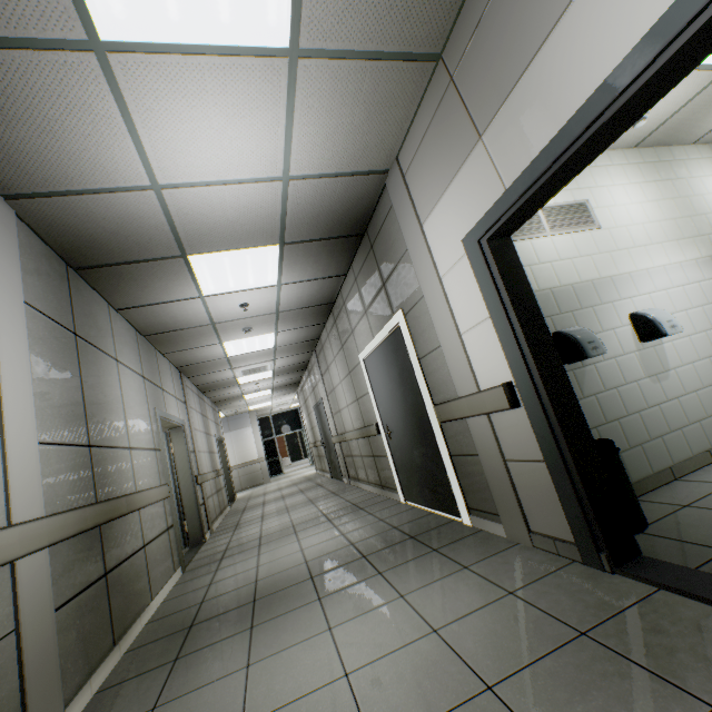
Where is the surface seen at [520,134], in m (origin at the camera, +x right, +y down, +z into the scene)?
(0.89, -1.20, 1.92)

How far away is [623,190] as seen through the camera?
384 centimetres

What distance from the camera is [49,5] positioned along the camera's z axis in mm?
1597

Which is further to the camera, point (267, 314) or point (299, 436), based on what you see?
point (299, 436)

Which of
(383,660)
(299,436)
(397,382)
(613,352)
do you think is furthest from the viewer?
(299,436)

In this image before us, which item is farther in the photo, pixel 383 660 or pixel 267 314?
pixel 267 314

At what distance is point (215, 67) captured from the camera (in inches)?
80.0

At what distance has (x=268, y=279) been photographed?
4.66 m

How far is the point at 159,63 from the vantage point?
194 centimetres

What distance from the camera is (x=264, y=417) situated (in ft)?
64.5

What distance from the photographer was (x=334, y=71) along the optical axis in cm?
225

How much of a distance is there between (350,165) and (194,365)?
5670 mm

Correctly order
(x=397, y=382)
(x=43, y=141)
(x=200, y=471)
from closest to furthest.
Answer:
(x=43, y=141), (x=397, y=382), (x=200, y=471)

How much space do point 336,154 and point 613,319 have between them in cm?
290

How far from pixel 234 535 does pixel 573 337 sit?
5941mm

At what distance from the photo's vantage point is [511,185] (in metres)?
2.02

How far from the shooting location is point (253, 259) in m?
4.09

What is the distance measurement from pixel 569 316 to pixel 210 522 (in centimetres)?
712

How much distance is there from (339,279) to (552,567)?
165 inches

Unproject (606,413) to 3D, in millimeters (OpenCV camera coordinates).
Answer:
(2126, 486, 3018)

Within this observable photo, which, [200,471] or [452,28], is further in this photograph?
[200,471]

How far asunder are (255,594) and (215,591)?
0.68 meters

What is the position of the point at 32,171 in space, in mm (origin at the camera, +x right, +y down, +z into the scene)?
(-2115, -1205, 2330)
